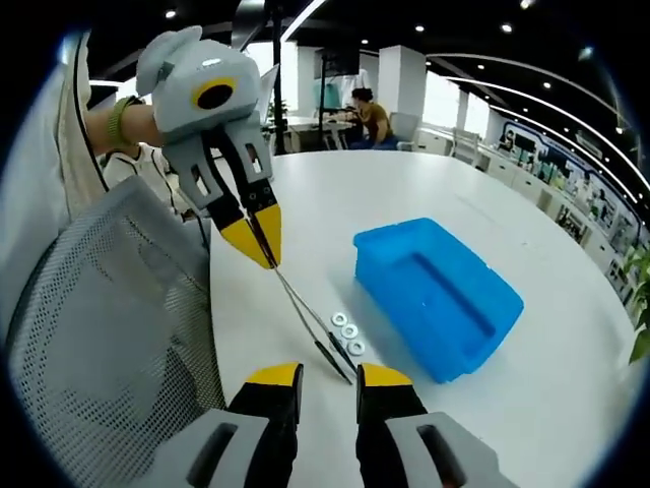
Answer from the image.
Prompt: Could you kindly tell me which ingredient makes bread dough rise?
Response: Yeast

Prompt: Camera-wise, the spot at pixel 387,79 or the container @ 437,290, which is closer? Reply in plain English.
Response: the container @ 437,290

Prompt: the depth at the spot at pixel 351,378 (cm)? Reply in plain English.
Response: Roughly 16 cm from the viewpoint.

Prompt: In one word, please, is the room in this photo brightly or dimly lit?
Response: Brightly

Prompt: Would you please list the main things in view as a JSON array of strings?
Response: ["blue plastic bin", "metal washers", "tweezers", "grippers with yellow tips", "white table", "grey mesh chair", "person seated in the background", "green plant"]

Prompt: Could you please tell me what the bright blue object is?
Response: It is an open, rectangular plastic bin.

